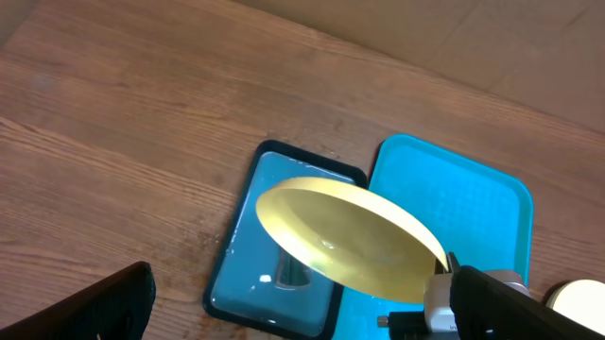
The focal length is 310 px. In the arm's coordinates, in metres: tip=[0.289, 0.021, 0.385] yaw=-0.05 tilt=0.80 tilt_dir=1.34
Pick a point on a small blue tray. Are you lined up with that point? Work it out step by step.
Small blue tray: pixel (236, 274)
Spot straight below the gripper: (255, 275)
Error right in the picture ≈ -0.028 m
Error up in the picture ≈ 0.003 m
Picture right, in the arm's axes = (cos(yaw), sin(yaw)) = (cos(-0.05), sin(-0.05)) = (0.999, -0.050)
Picture up, in the arm's axes = (-sin(yaw), cos(yaw)) = (0.050, 0.999)
Move = error right · picture right + error up · picture up = -0.028 · (0.999, -0.050) + 0.003 · (0.050, 0.999) = (-0.028, 0.004) m
Target = tip + move = (0.289, 0.021) + (-0.028, 0.004) = (0.261, 0.025) m
Distance to move = √((-0.028)² + 0.004²) = 0.028 m
Lined up (within 0.02 m)? 0.028 ≥ 0.02, so no
